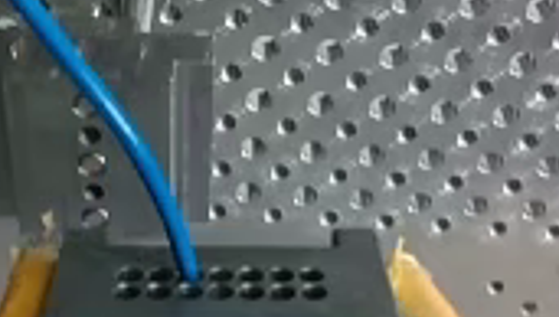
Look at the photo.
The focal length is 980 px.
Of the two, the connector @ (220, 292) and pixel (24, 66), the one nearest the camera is the connector @ (220, 292).
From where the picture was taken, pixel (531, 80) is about 31.7 centimeters away.
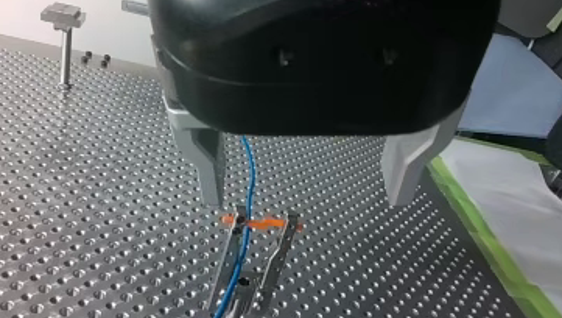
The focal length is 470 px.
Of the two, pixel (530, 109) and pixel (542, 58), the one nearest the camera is pixel (530, 109).
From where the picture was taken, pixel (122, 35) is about 121.1 centimeters away.
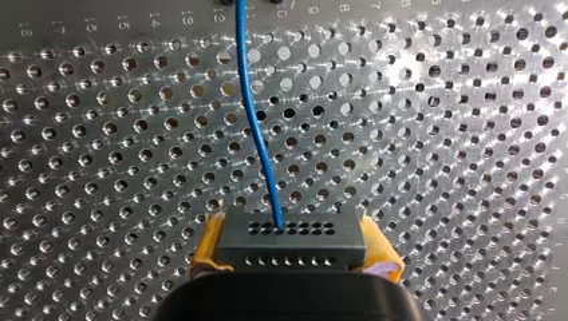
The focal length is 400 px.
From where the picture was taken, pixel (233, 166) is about 28.2 centimeters away.
